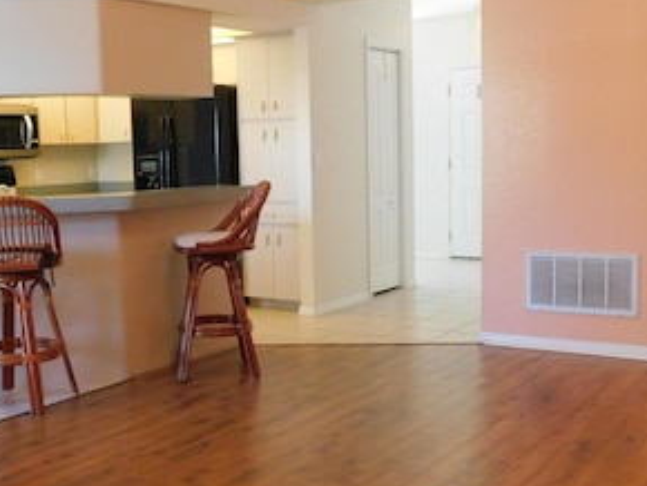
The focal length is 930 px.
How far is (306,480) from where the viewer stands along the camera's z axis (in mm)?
3381

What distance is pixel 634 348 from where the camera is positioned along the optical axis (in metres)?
5.29

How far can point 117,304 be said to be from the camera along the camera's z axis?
4811 millimetres

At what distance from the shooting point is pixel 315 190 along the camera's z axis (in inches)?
264

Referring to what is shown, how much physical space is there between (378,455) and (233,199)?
2.34m

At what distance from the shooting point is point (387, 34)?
25.3 ft

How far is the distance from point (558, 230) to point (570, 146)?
0.48 metres

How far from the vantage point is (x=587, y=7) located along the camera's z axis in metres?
5.25

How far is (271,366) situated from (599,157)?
2.13 metres

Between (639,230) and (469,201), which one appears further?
(469,201)

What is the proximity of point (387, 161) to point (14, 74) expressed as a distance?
11.8 ft

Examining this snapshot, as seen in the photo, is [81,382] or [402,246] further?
[402,246]

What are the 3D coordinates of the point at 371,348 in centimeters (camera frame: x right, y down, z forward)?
(28, 64, 563)

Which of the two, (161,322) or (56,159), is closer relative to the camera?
(161,322)

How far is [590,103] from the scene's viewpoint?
208 inches

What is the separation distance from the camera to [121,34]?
16.5 ft

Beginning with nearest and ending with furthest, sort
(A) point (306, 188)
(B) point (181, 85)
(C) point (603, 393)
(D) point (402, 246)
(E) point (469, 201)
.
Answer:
1. (C) point (603, 393)
2. (B) point (181, 85)
3. (A) point (306, 188)
4. (D) point (402, 246)
5. (E) point (469, 201)

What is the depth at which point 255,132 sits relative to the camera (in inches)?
272

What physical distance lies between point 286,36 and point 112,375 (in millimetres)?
2979

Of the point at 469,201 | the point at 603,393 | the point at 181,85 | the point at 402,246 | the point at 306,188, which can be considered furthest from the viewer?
the point at 469,201

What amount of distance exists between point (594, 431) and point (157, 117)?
3724mm

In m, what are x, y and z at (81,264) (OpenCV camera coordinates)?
(-1.25, 0.11, 4.73)

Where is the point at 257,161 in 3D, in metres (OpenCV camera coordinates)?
(-0.50, -0.60, 6.93)
